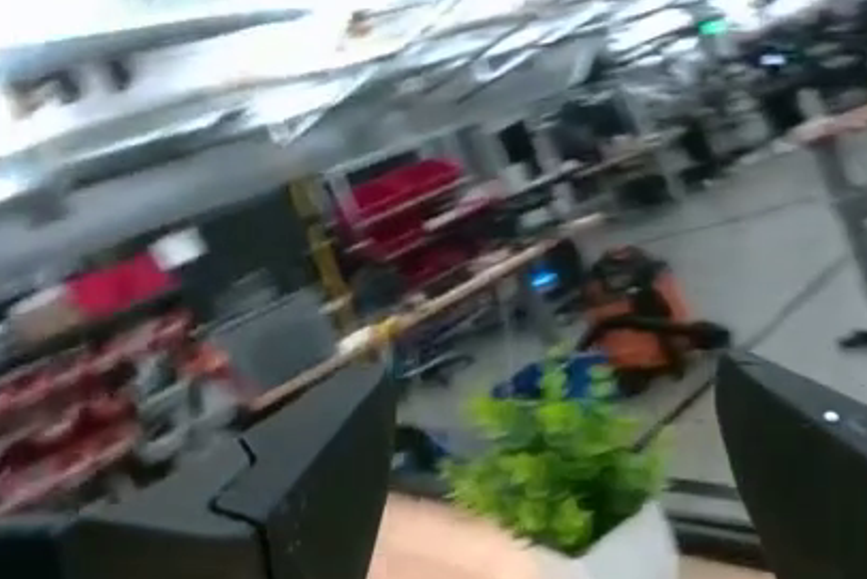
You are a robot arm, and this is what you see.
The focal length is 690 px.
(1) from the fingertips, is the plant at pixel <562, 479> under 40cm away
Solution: Yep.
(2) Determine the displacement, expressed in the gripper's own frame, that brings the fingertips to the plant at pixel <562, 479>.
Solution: Right: 2.9cm, down: 19.8cm, forward: 22.6cm.
